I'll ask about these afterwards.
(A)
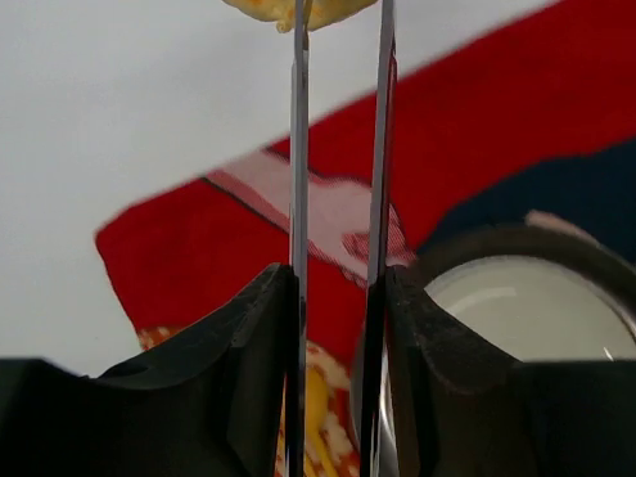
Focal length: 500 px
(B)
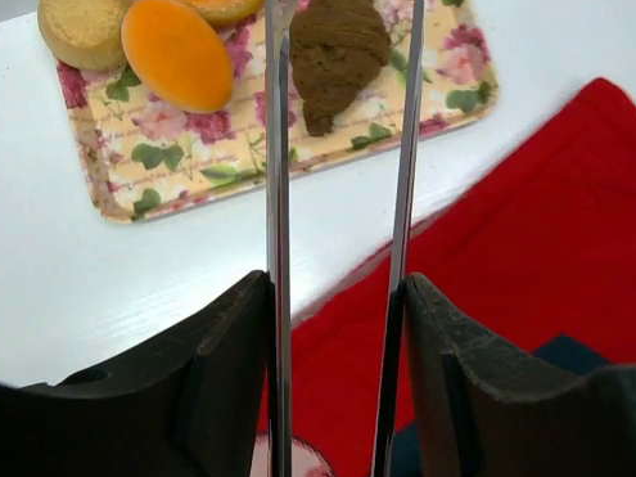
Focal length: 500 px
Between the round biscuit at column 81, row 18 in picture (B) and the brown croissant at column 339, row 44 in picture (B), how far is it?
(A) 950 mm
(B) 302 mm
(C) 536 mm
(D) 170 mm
(D)
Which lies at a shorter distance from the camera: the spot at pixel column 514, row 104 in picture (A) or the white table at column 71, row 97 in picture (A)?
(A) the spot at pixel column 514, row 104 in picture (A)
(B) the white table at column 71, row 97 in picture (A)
(A)
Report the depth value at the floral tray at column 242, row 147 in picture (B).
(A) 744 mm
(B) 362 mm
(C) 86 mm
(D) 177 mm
(B)
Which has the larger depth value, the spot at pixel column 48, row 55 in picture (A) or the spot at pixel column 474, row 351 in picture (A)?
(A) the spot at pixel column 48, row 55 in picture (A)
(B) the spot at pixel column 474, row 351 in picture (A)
(A)
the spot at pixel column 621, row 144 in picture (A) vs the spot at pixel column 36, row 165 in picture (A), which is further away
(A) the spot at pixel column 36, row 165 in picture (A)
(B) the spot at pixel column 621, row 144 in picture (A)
(A)
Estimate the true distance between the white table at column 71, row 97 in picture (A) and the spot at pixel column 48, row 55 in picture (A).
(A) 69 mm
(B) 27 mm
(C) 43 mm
(C)
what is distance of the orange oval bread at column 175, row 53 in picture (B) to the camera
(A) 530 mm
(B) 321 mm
(B)
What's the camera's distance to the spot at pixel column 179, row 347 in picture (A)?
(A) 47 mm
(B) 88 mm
(B)
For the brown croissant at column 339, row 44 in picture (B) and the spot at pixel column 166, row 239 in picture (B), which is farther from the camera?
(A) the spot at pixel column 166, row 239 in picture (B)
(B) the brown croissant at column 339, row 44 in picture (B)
(A)
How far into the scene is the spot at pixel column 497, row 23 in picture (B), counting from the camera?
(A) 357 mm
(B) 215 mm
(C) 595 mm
(A)
